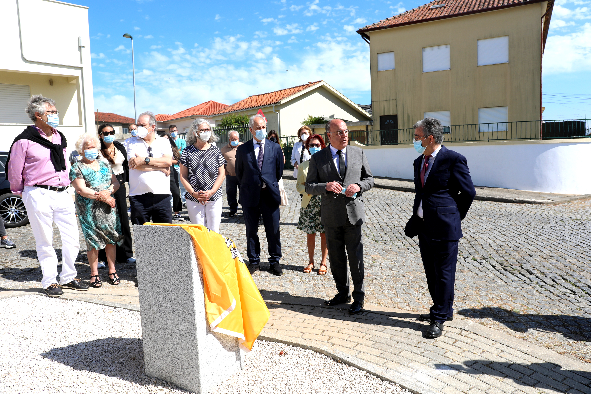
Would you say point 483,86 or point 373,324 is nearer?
point 373,324

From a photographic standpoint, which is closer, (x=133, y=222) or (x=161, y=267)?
(x=161, y=267)

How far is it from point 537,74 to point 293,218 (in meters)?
17.6

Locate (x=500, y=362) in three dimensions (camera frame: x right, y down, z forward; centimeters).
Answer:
(165, 133, 346)

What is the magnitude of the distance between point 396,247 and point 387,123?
1923 cm

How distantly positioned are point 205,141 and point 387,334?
350cm

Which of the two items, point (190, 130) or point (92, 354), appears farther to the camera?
point (190, 130)

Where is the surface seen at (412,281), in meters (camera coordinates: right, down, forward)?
(1.58, 1.14, 5.82)

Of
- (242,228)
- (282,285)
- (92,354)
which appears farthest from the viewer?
(242,228)

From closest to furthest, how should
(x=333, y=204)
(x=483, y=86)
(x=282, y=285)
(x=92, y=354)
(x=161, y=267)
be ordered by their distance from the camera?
(x=161, y=267) < (x=92, y=354) < (x=333, y=204) < (x=282, y=285) < (x=483, y=86)

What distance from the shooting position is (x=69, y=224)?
5.28 meters

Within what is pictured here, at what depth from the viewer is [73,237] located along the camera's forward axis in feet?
17.5

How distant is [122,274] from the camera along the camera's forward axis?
244 inches

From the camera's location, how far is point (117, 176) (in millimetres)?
6469

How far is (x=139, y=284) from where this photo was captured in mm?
3227

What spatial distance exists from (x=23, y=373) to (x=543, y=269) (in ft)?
21.1

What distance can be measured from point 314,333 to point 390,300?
1430 millimetres

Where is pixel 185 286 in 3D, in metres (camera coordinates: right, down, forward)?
(-0.76, 0.61, 2.96)

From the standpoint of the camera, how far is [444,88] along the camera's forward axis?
2361 centimetres

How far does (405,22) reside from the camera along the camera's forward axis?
2383cm

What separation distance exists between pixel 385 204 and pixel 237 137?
204 inches

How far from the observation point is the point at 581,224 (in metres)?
9.73

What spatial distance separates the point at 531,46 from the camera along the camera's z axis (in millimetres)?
21484
